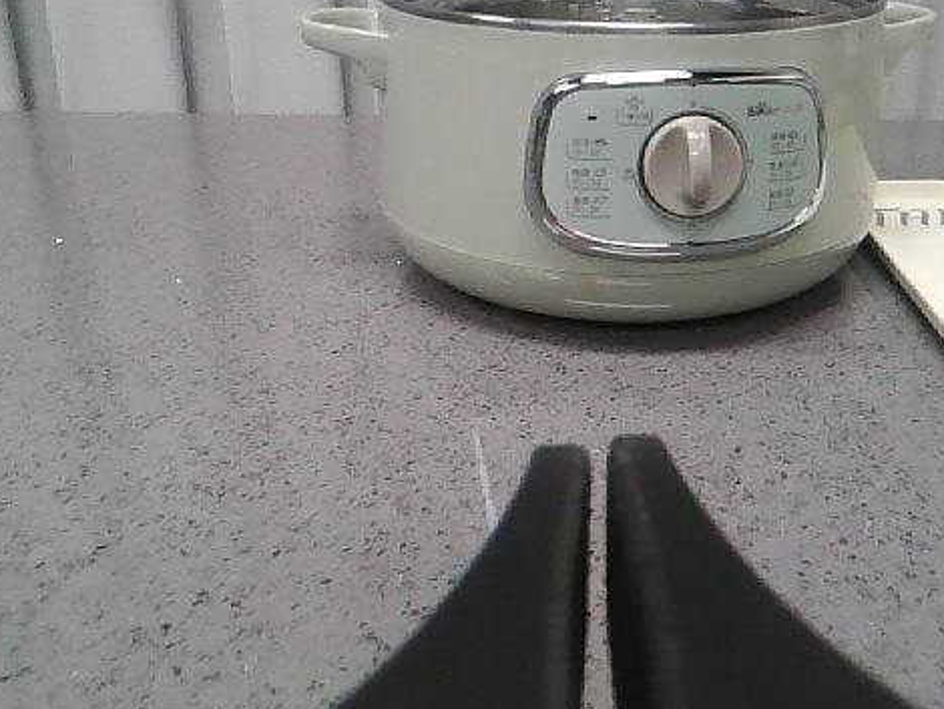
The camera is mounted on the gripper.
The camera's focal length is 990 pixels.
would the knob be more than 74 mm across
Options: No | Yes
No
Depth to the knob, please.
Options: 616 mm | 374 mm
374 mm
